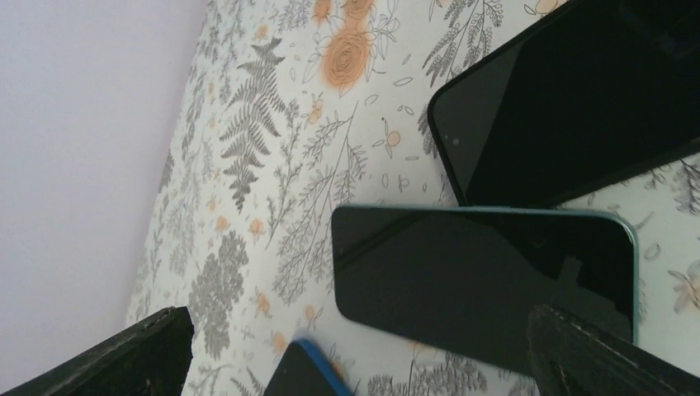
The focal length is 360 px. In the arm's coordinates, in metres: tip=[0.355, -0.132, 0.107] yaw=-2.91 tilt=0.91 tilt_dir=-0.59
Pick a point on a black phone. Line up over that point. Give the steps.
Black phone: pixel (446, 272)
Going straight down, the gripper lands at: (489, 299)
Gap right in the image ≈ -0.020 m
Gap up in the image ≈ 0.012 m
Image right, in the arm's axes = (cos(yaw), sin(yaw)) = (cos(-2.91), sin(-2.91)) = (-0.973, -0.230)
Image up, in the arm's axes = (-sin(yaw), cos(yaw)) = (0.230, -0.973)
Move = gap right · image right + gap up · image up = -0.020 · (-0.973, -0.230) + 0.012 · (0.230, -0.973) = (0.022, -0.007) m
Target = tip + move = (0.355, -0.132) + (0.022, -0.007) = (0.377, -0.139) m
Length of the move = √(0.022² + (-0.007)²) = 0.023 m
Lined up before moving (within 0.02 m)? 0.023 ≥ 0.02, so no
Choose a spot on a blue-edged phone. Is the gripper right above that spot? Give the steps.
Blue-edged phone: pixel (305, 377)
Going straight down, the gripper lands at: (489, 299)
Gap right in the image ≈ -0.124 m
Gap up in the image ≈ -0.056 m
Image right, in the arm's axes = (cos(yaw), sin(yaw)) = (cos(-2.91), sin(-2.91)) = (-0.973, -0.230)
Image up, in the arm's axes = (-sin(yaw), cos(yaw)) = (0.230, -0.973)
Move = gap right · image right + gap up · image up = -0.124 · (-0.973, -0.230) + (-0.056) · (0.230, -0.973) = (0.108, 0.083) m
Target = tip + move = (0.355, -0.132) + (0.108, 0.083) = (0.463, -0.049) m
Length of the move = √(0.108² + 0.083²) = 0.136 m
Lined up (within 0.02 m)? 0.136 ≥ 0.02, so no
